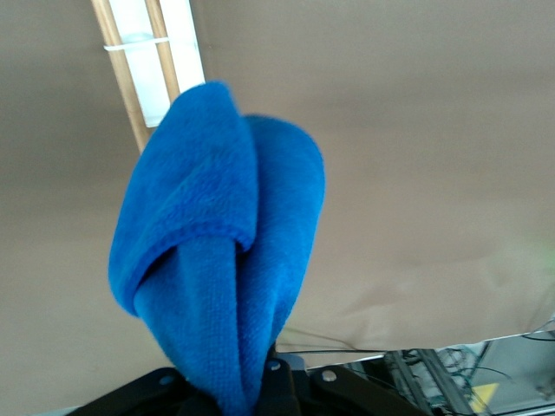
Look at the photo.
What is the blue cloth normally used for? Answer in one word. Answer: Cleaning
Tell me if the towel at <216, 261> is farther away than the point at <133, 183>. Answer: No.
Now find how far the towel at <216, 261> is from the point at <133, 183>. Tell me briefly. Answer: They're about 6.4 centimeters apart.
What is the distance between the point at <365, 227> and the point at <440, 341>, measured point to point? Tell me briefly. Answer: roughly 50.3 centimeters
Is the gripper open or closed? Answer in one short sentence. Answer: The gripper is closed on the blue cloth.
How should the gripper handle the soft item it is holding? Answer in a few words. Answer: Grip firmly so it doesn't slip.
